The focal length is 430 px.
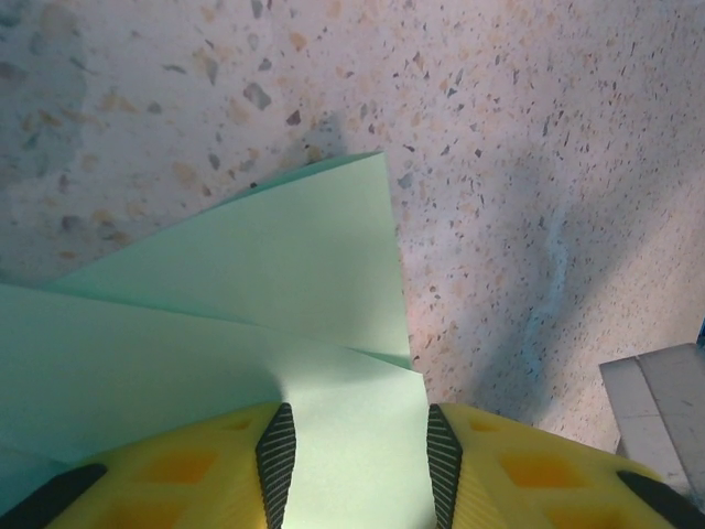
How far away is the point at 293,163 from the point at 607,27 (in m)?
0.13

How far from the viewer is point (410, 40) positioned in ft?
0.28

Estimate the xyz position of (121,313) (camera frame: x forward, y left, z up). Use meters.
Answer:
(0.064, 0.035, -0.007)

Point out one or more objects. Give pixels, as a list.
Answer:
- grey block [662,407]

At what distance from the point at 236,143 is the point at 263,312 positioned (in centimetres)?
3.1

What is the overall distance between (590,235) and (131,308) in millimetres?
178

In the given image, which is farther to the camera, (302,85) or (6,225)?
(302,85)

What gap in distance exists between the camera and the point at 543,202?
0.14 m

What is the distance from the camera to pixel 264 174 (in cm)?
7.4

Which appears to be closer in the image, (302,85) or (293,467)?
(302,85)

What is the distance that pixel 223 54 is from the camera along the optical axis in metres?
0.06

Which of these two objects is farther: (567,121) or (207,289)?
(567,121)

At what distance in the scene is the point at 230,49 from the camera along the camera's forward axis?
0.06 meters

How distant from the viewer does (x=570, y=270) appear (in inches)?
6.94

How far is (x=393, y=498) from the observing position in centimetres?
13.0

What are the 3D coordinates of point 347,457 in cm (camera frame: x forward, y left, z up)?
(11.0, 0.1, -5.0)

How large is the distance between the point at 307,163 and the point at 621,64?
14.0cm

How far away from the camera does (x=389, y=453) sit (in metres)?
0.12
